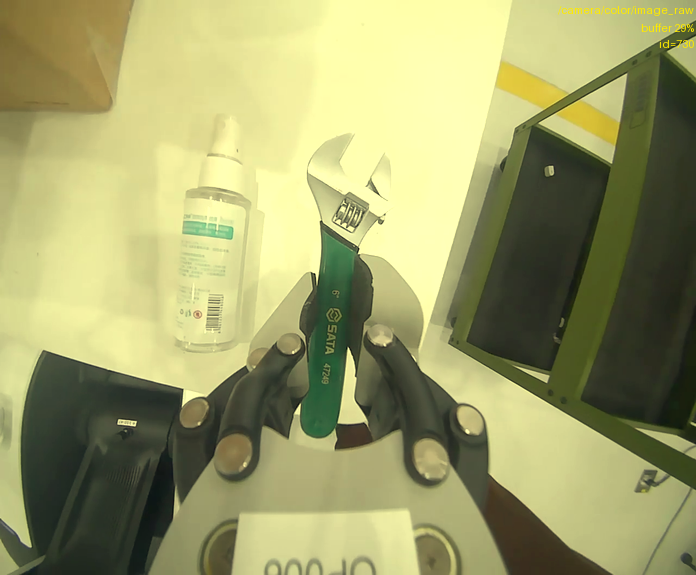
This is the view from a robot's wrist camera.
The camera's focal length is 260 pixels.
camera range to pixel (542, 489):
93.9 cm
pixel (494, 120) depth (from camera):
82.2 cm
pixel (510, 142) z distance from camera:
83.2 cm
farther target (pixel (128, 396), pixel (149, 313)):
Pixel (128, 396)
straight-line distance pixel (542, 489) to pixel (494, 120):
139.8 cm
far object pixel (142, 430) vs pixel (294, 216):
Pixel (142, 430)
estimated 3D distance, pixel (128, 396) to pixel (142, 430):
7.8 cm
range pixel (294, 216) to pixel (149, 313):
15.8 cm
